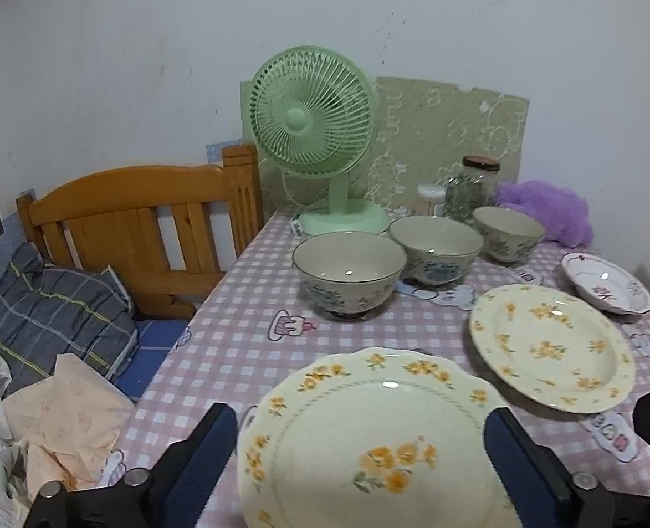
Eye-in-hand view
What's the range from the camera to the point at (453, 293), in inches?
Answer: It's about 16.6 inches away.
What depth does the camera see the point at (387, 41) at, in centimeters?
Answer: About 55.1 centimeters.
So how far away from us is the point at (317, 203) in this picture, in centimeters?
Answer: The point at (317, 203) sits about 66.9 centimeters away.
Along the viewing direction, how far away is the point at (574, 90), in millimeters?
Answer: It's roughly 502 millimeters from the lens.
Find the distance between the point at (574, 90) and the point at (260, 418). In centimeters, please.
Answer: Best guess: 79.1 centimeters.
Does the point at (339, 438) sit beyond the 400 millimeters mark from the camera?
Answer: No
